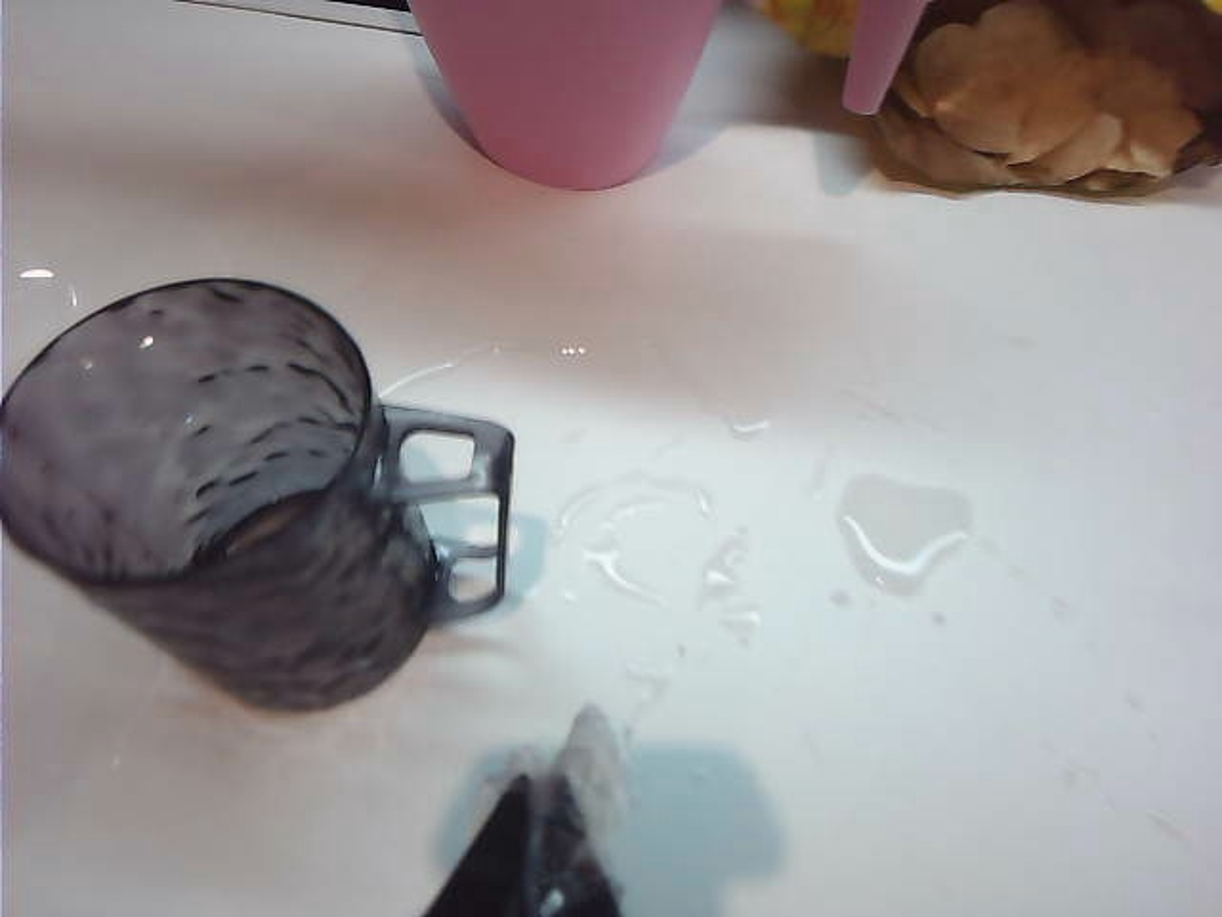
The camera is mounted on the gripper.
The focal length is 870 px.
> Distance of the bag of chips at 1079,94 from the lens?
34.8 centimetres
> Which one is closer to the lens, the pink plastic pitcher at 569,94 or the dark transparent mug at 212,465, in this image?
The dark transparent mug
